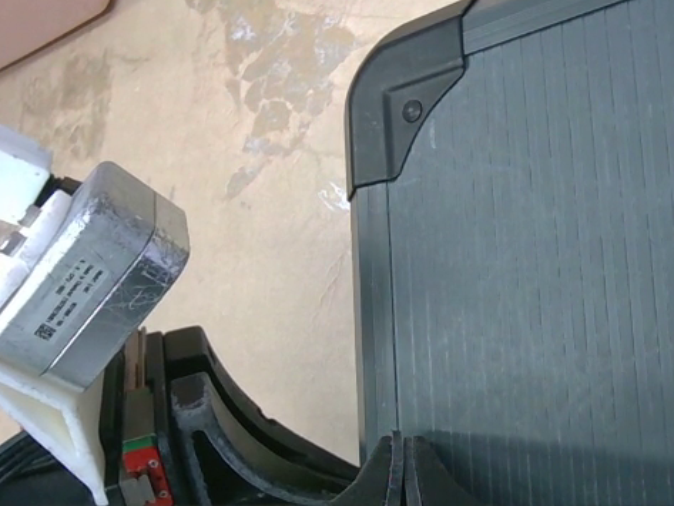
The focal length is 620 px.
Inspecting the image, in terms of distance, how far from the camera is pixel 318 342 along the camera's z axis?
313 millimetres

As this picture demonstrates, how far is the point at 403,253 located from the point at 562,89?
0.177 feet

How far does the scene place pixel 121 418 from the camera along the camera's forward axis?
171 millimetres

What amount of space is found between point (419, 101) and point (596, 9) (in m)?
0.047

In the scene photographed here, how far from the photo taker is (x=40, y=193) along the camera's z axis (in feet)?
0.552

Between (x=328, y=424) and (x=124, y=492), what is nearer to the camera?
(x=124, y=492)

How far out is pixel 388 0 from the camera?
0.307 meters

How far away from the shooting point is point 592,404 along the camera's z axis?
12.5 cm

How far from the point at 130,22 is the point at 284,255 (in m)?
0.235

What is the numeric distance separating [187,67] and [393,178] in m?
0.289

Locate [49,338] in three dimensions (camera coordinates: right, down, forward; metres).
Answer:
(-0.060, 0.018, 0.138)

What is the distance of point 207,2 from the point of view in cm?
40.4

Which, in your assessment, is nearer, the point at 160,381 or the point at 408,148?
the point at 408,148

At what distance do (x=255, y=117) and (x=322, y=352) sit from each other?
0.142m

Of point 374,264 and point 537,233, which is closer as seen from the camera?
point 537,233

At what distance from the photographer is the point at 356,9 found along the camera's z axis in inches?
12.59

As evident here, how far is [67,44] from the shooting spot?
52.0 cm

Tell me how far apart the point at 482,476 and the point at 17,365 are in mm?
104

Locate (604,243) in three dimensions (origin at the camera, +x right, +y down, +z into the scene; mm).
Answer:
(57, -2, 127)

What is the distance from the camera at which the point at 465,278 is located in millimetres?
146

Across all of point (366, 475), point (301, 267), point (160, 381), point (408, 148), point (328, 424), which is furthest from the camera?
point (301, 267)

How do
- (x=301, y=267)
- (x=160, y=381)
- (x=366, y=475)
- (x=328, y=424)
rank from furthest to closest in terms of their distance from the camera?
(x=301, y=267)
(x=328, y=424)
(x=160, y=381)
(x=366, y=475)

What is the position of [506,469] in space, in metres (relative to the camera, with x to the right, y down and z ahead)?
(0.039, 0.049, 0.135)
